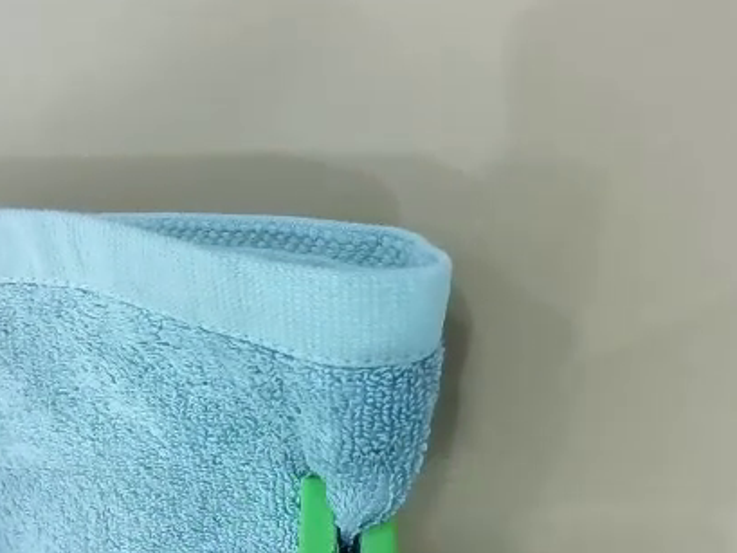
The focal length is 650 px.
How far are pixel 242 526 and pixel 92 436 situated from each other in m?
0.043

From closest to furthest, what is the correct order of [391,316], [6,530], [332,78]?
[391,316] < [332,78] < [6,530]

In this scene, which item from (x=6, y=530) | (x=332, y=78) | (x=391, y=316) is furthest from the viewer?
(x=6, y=530)

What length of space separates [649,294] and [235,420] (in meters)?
0.096

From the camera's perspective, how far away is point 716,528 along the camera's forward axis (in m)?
0.143

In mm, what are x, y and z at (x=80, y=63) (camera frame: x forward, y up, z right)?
(151, 56, -73)

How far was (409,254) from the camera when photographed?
0.407ft

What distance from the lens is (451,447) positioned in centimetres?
15.3

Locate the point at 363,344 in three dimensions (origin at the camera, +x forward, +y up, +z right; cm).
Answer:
(12.3, -1.3, -0.1)

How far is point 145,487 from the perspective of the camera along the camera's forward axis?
147mm

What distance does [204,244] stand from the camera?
131 mm

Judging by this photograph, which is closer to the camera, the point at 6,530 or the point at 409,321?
the point at 409,321

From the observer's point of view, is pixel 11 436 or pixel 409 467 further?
pixel 11 436

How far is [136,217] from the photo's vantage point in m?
0.133

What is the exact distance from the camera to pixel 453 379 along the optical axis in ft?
0.490

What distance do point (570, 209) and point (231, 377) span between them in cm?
8.1

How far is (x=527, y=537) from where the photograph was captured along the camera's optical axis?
0.154 metres

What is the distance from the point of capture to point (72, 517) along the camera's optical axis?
0.155 m

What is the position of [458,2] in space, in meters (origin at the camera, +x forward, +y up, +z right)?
(0.132, 0.059, 0.020)

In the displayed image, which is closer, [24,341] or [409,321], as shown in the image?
[409,321]

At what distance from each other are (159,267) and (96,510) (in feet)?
0.235

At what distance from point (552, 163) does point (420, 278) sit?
4.2cm
